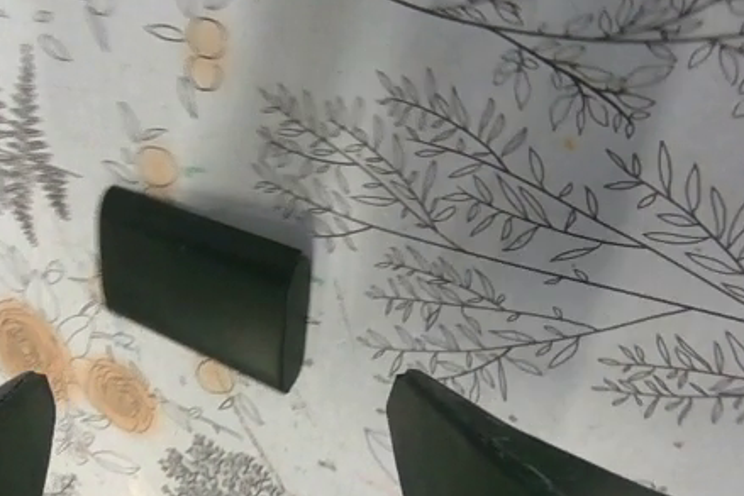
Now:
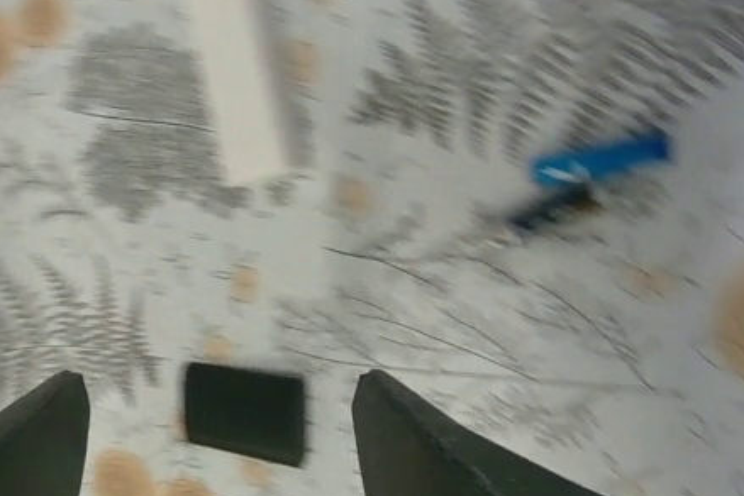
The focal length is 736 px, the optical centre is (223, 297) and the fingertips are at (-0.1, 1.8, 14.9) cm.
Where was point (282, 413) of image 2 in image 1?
[265, 305]
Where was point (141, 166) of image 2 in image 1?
out of view
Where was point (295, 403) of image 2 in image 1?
[287, 289]
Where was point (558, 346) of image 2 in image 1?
out of view
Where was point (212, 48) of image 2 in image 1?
out of view
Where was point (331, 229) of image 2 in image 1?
out of view
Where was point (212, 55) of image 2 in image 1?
out of view
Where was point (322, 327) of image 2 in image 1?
[347, 157]
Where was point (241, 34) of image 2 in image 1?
out of view
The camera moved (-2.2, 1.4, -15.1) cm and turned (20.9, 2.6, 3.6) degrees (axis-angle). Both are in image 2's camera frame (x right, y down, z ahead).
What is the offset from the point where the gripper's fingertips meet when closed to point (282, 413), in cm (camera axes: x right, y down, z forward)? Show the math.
Same point in image 1: (265, 305)
Lens distortion: small
Without the rotation = (265, 305) rotated by (-20.9, -2.6, -3.6) degrees = (242, 585)
Shift in y = 585 - 413 = 172 px
Pixels from centre = 585 - 297 = 288 px
Depth = (focal length * move down - pixels from centre * move ahead) / shift = (736 * 1.4 - 288 * (-15.1)) / 172 = (1030.4 - (-4348.8)) / 172 = 5379.2 / 172 = 31.3 cm
Right of the camera = (x - centre x) * depth / focal length = (282 - 223) * 31.3 / 736 = 2.5 cm
Down from the camera = (y - centre y) * depth / focal length = (413 - 297) * 31.3 / 736 = 4.9 cm
From the fingertips = (right, down, depth) - fingertips = (2.5, 4.9, 31.3) - (-0.1, 1.8, 14.9) = (2.6, 3.1, 16.4) cm
Between the fingers? no
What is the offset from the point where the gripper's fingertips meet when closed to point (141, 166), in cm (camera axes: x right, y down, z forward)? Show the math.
Same point in image 1: out of view, so can't triangulate
Depth by eye ≈ 34.3 cm
Right of the camera = (x - centre x) * depth / focal length = (141 - 223) * 34.3 / 736 = -3.8 cm
Down from the camera = (y - centre y) * depth / focal length = (166 - 297) * 34.3 / 736 = -6.1 cm
From the fingertips = (right, down, depth) - fingertips = (-3.8, -6.1, 34.3) - (-0.1, 1.8, 14.9) = (-3.7, -7.9, 19.4) cm
Between the fingers? no
